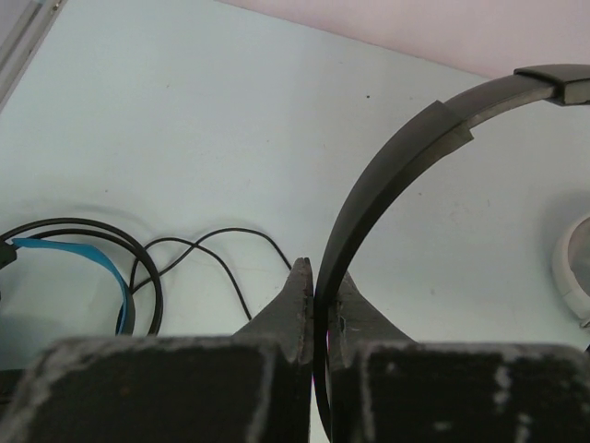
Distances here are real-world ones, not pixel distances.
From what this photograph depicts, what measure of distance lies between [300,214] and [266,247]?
61 mm

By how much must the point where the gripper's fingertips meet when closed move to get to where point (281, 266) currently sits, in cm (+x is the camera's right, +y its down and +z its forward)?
(-2.5, 3.4, 31.8)

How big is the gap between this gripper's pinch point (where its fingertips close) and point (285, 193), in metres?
0.358

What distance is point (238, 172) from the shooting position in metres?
0.504

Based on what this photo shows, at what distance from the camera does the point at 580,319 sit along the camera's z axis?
490 millimetres

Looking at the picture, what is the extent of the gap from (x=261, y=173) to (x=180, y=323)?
0.665 feet

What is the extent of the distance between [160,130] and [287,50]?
0.224 metres

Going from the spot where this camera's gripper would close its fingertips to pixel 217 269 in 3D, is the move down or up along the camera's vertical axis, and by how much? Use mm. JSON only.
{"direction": "down", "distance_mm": 36}

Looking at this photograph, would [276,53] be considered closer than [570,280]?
No

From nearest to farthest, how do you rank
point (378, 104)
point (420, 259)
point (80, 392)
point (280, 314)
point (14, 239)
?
point (80, 392) < point (280, 314) < point (14, 239) < point (420, 259) < point (378, 104)

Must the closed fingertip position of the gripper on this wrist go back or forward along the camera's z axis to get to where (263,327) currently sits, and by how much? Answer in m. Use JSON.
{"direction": "back", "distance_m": 0.064}

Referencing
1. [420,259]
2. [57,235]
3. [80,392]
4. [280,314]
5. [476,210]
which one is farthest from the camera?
[476,210]

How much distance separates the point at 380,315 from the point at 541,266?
52.9 cm

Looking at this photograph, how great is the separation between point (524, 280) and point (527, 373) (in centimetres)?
55.5

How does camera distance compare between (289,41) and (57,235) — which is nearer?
(57,235)

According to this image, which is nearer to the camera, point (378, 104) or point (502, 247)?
point (502, 247)

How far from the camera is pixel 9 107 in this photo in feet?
1.627

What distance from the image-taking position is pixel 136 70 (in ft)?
1.771

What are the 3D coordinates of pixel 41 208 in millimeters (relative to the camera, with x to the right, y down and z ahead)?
(-276, -15, 455)

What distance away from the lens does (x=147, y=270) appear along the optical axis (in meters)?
0.435

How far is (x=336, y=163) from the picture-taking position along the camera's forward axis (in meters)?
0.530

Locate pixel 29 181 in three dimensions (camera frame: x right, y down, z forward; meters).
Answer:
(-0.295, -0.045, 0.465)

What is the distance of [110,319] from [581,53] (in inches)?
28.78

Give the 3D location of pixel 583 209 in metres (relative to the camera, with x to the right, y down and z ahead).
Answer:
(0.435, -0.019, 0.559)

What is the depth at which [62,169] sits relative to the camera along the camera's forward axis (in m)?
0.475

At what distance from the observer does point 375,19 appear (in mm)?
588

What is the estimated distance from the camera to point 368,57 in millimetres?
609
